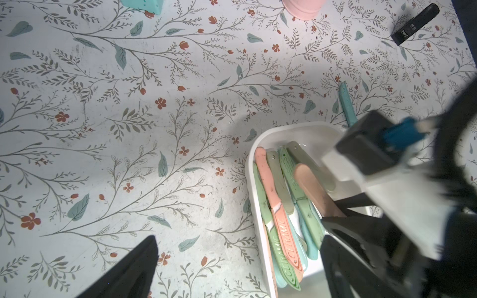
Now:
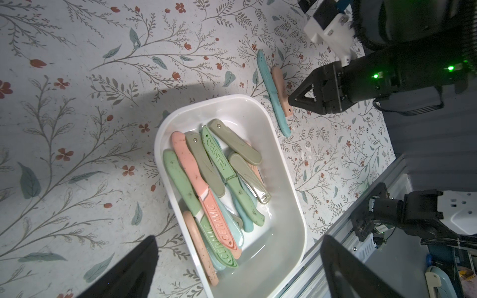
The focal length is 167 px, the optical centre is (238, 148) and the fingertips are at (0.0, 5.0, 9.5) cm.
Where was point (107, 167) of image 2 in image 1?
[207, 166]
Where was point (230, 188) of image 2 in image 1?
[298, 209]
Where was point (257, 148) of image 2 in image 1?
[330, 175]
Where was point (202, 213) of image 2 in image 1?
[272, 224]
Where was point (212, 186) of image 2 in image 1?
[283, 202]
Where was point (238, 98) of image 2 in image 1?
[318, 125]
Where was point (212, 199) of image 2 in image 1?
[283, 213]
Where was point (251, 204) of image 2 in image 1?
[319, 231]
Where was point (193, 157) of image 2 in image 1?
[270, 171]
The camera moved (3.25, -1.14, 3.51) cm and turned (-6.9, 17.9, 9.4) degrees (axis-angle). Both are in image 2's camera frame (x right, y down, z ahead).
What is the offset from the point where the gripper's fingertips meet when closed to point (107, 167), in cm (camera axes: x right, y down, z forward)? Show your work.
In image 1: (207, 166)
Lens distortion: small
Without the rotation = (207, 166) rotated by (6.9, -17.9, -9.4) degrees = (151, 157)
Parallax in x = 151 − 107 = 44 px
Pixels from centre = 151 − 238 = -87 px
Depth = (focal length × move right − pixels from centre × move ahead) ÷ parallax = (167 × 3.25 − (-87) × 3.51) ÷ 44 = (542.75 − (-305.37)) ÷ 44 = 848.12 ÷ 44 = 19.3 cm
Right of the camera ≈ -15.1 cm
Down from the camera ≈ 2.0 cm
Offset = (right, down, depth) − fingertips = (-15.1, 2.0, 19.3) − (0.0, 5.0, 9.5) = (-15.1, -3.0, 9.8) cm
Between the fingers? no
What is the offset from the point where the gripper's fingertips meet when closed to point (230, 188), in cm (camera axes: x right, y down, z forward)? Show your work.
In image 1: (298, 209)
Lens distortion: small
Without the rotation = (298, 209) rotated by (6.9, -17.9, -9.4) degrees = (249, 178)
Parallax in x = 249 − 230 = 19 px
Pixels from centre = 249 − 238 = 11 px
Depth = (focal length × move right − pixels from centre × move ahead) ÷ parallax = (167 × 3.25 − 11 × 3.51) ÷ 19 = (542.75 − 38.61) ÷ 19 = 504.14 ÷ 19 = 26.5 cm
Right of the camera ≈ -1.3 cm
Down from the camera ≈ 6.0 cm
Offset = (right, down, depth) − fingertips = (-1.3, 6.0, 26.5) − (0.0, 5.0, 9.5) = (-1.3, 1.0, 17.0) cm
Between the fingers? no
